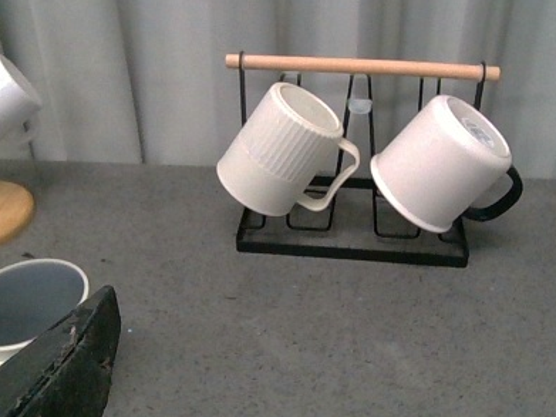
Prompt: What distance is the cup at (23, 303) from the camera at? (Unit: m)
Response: It's 0.408 metres away.

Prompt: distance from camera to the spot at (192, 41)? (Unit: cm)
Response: Maybe 61.5 centimetres.

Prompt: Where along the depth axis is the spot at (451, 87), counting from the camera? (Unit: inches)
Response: Around 21.0 inches.

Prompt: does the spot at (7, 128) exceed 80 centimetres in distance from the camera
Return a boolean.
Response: False

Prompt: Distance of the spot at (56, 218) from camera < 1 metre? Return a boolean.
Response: True

